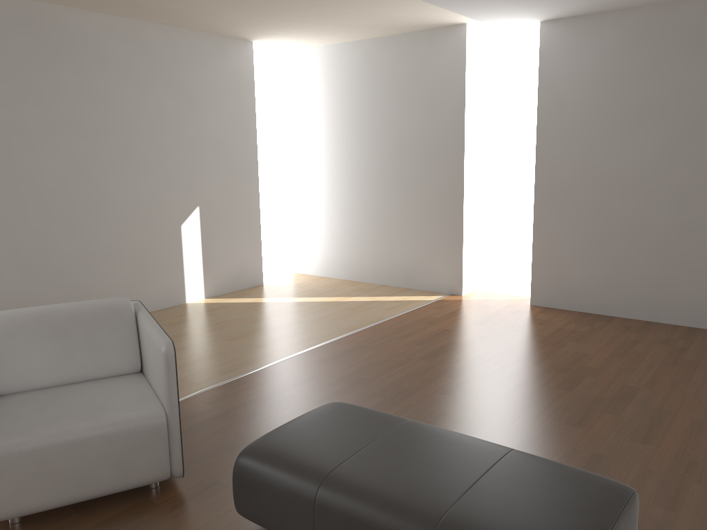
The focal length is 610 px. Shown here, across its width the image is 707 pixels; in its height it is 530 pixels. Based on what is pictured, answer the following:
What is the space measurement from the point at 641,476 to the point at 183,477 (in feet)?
6.61

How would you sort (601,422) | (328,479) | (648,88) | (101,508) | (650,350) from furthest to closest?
(648,88), (650,350), (601,422), (101,508), (328,479)

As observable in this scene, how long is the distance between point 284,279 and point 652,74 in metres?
4.21

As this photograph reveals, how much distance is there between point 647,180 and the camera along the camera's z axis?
16.2ft

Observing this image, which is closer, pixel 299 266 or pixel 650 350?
pixel 650 350

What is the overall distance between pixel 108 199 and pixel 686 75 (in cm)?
477

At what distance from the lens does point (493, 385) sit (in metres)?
3.75

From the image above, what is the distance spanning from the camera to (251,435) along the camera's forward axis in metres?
3.13

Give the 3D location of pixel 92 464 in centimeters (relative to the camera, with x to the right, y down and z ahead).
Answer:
(-103, 79, 241)

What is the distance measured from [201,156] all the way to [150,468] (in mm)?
4012

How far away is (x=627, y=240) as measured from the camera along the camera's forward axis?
5.11 metres

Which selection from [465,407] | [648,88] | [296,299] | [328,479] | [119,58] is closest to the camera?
[328,479]

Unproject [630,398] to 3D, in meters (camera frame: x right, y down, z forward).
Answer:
(1.59, 0.77, 3.52)

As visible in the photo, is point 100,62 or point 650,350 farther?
point 100,62

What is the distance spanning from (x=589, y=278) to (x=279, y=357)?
2.83 metres

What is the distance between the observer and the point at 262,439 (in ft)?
7.71

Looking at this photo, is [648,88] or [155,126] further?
[155,126]

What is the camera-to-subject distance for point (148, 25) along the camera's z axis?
540 cm

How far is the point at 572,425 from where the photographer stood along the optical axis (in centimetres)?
318

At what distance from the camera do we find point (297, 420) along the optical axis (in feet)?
8.19

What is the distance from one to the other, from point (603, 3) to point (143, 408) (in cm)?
436

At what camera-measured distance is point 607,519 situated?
70.6 inches

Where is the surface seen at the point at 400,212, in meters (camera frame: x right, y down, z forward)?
(0.50, -0.55, 6.43)
